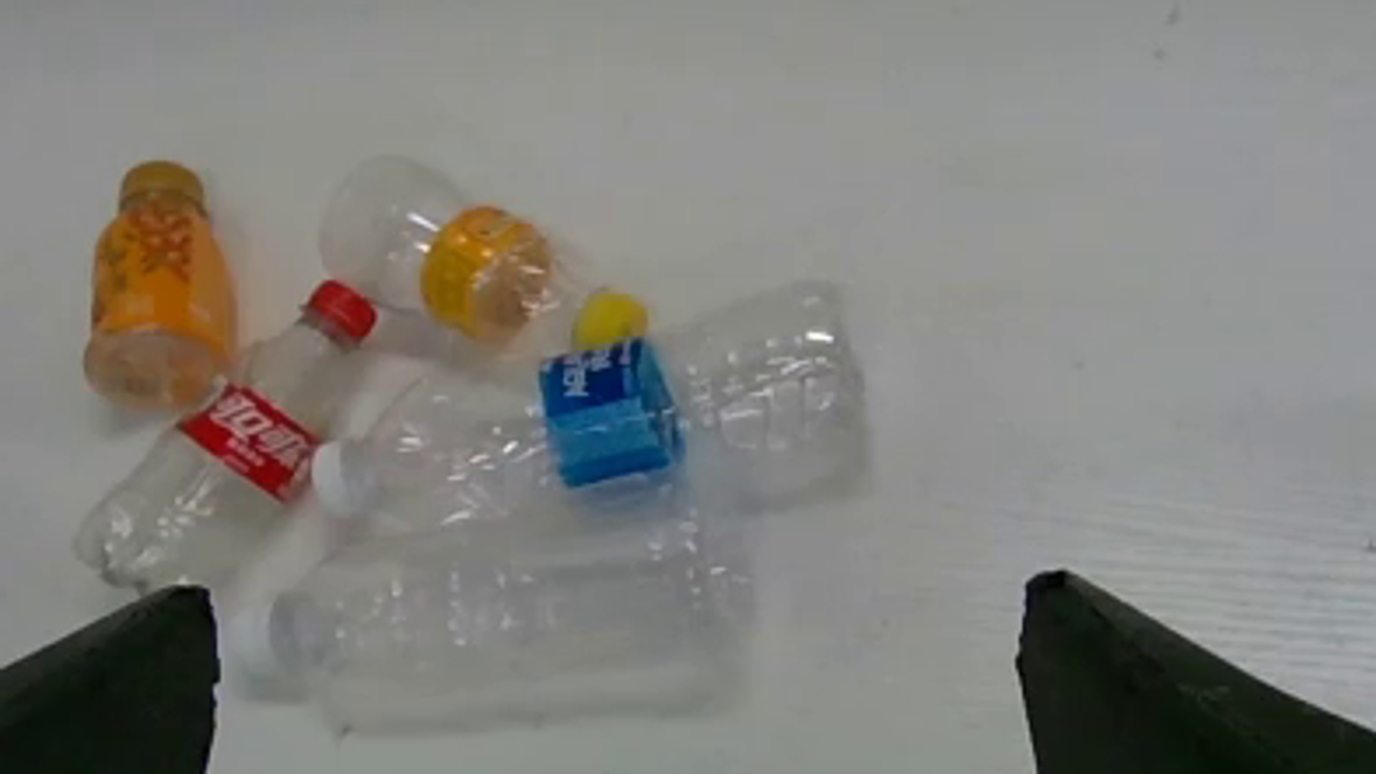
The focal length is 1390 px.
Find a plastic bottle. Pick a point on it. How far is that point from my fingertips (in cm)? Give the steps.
Where the fingertips would meet: pixel (616, 609), depth ≈ 14.9 cm
Plastic bottle: pixel (614, 611), depth ≈ 54.8 cm
Forward = object depth - fingertip depth = 54.8 - 14.9 = 39.9 cm
Right of the fingertips ≈ -1.5 cm
Down from the fingertips ≈ 5.2 cm
Total distance = sqrt(forward^2 + right^2 + down^2) = sqrt(39.9^2 + (-1.5)^2 + 5.2^2) = 40.3 cm
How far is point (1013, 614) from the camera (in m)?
0.508
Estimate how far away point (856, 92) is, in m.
0.625
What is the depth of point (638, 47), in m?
0.671
